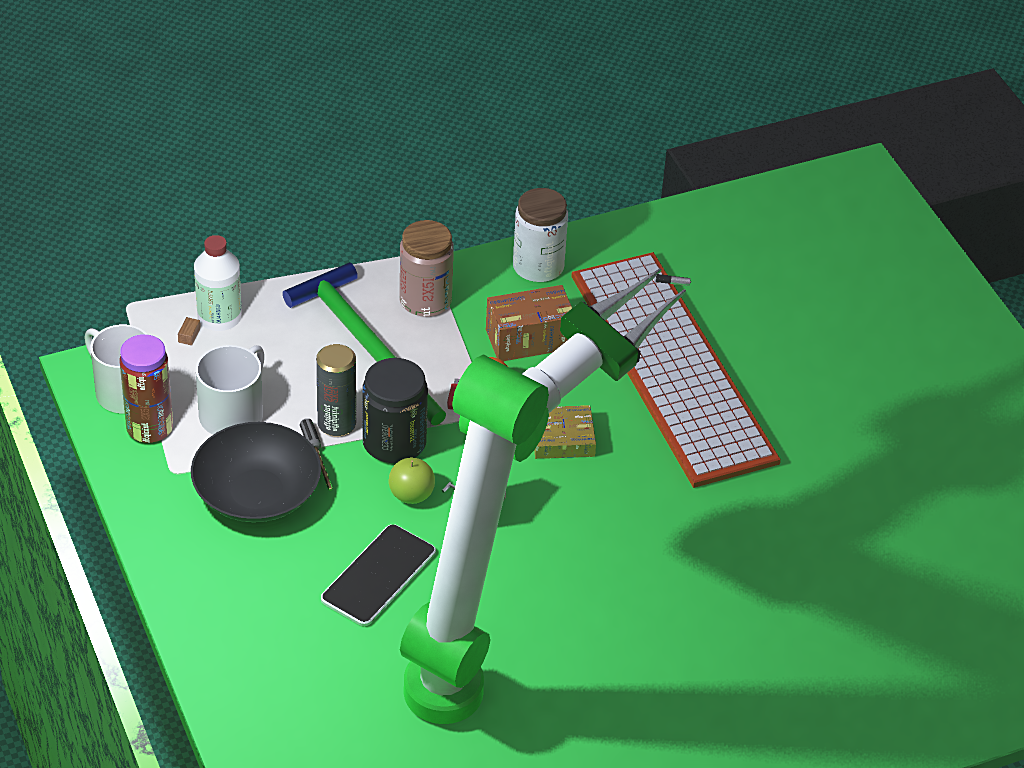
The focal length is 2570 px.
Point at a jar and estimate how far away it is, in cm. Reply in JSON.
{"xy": [426, 268], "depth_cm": 359.9}
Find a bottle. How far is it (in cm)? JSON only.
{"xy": [217, 286], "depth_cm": 357.5}
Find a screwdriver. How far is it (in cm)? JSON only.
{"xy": [315, 441], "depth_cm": 347.6}
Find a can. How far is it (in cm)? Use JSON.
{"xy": [336, 390], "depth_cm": 343.6}
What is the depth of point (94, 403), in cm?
353.5
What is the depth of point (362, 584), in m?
3.323
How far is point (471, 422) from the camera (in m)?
2.956
